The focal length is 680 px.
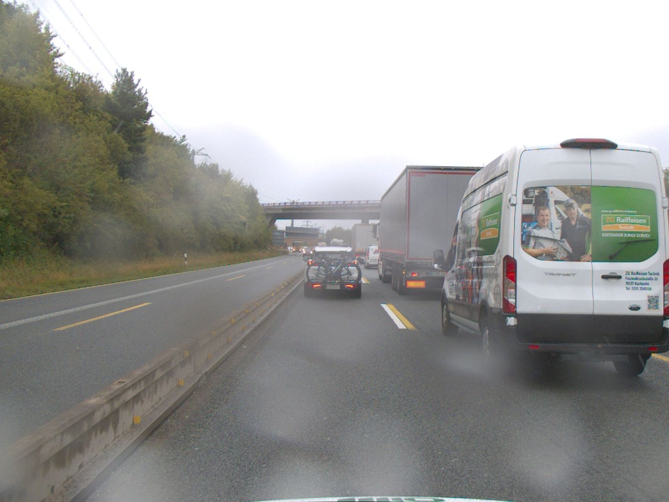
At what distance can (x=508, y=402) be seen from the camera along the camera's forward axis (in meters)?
7.18

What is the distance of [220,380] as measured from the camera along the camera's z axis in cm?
791

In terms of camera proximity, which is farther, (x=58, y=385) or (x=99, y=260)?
(x=99, y=260)

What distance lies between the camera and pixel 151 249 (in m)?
44.7

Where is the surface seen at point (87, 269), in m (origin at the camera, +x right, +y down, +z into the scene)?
(-11.04, 0.80, 30.54)

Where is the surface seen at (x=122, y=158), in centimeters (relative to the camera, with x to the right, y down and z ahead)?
(-1393, -580, 4489)

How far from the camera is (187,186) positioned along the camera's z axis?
72.3 metres

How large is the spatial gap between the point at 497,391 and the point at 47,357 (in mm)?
6027

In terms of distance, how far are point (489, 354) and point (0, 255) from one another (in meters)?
22.1

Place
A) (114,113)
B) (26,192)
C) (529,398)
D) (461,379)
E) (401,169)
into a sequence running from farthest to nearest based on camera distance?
(114,113), (26,192), (401,169), (461,379), (529,398)

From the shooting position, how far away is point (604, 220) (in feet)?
24.5

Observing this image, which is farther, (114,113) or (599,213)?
(114,113)

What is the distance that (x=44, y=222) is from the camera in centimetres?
2923

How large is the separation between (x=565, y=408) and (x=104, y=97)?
49724mm

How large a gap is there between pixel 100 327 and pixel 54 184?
71.9ft

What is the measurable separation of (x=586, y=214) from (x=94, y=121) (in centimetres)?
4034

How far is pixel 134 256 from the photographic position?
137ft

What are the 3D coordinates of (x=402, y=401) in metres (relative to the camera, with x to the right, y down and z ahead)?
(0.70, 1.49, 6.99)

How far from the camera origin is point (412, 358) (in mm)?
9541

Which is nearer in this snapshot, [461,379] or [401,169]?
[461,379]

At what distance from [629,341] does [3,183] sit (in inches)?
1101

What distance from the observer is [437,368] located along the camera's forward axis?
878cm

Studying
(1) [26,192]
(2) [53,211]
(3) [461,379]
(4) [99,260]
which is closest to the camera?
(3) [461,379]
